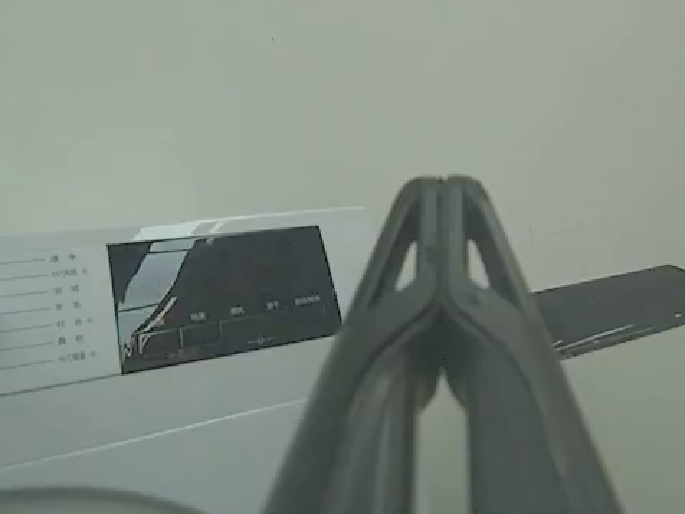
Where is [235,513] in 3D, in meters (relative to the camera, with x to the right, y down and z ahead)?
(-0.066, 0.160, 0.483)

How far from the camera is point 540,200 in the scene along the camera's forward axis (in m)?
1.09

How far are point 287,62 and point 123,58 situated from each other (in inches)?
8.06

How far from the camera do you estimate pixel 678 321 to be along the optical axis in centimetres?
86.4

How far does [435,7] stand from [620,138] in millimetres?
412

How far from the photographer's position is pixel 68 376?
44.2 cm

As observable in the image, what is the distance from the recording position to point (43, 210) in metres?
0.81

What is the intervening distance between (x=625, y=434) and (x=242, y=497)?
50.1 cm

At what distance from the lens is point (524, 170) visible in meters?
1.09

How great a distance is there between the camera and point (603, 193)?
3.760 feet

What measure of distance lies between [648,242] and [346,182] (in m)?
0.57

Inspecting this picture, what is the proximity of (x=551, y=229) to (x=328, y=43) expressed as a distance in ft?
1.49

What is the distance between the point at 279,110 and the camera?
935mm

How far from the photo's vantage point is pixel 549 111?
1.12m

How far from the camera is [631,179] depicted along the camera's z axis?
3.855ft

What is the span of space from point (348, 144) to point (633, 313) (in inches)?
17.32

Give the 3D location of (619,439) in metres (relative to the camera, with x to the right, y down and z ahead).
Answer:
(0.313, 0.210, 0.797)

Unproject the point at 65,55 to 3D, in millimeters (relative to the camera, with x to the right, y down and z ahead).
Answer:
(-319, -233, 837)

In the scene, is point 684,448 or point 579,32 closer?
point 684,448
